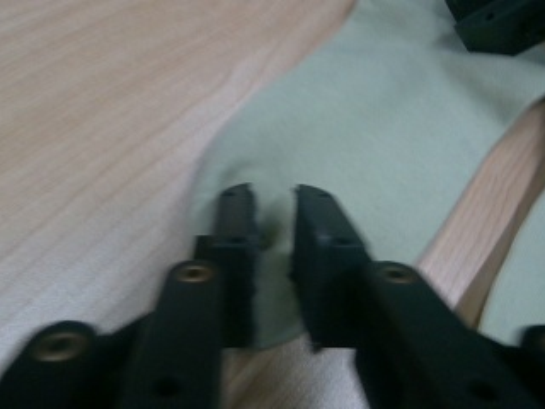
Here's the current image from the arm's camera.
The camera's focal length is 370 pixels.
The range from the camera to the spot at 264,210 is ten centimetres.
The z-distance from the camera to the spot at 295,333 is ten centimetres.
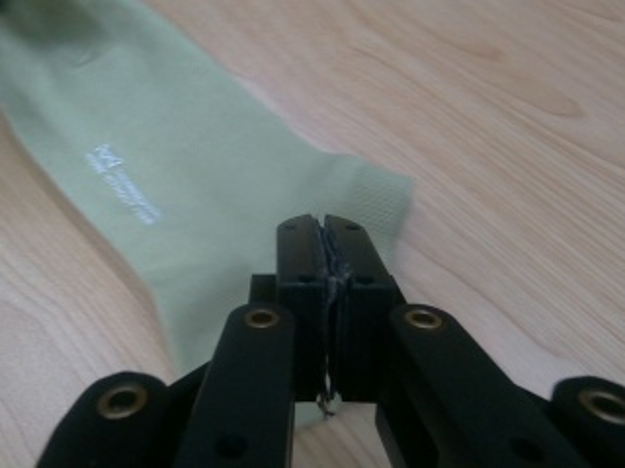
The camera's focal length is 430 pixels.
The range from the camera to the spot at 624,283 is sixteen centimetres.
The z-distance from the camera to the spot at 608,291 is sixteen centimetres.
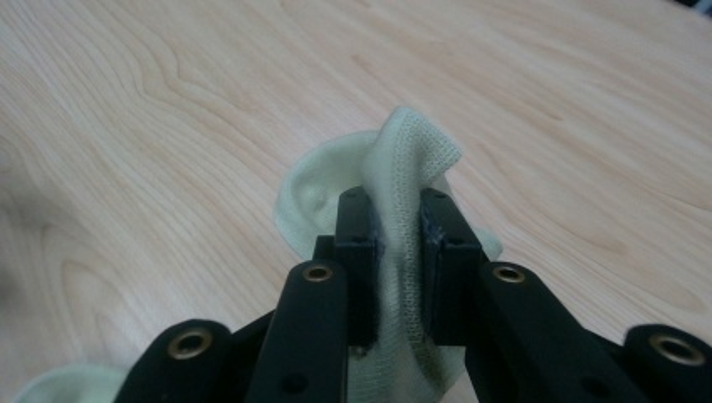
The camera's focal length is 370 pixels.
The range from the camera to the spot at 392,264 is eight centimetres.
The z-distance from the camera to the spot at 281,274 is nineteen centimetres.
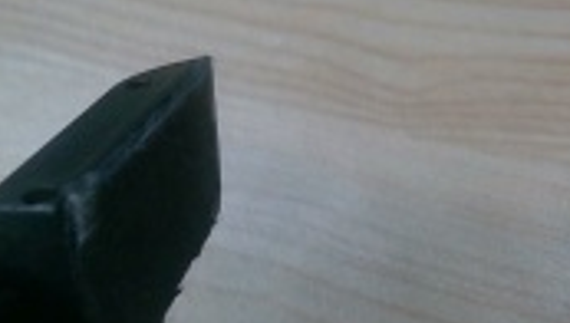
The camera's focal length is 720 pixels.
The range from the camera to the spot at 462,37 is fifteen centimetres.
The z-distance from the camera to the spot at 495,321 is twelve centimetres.
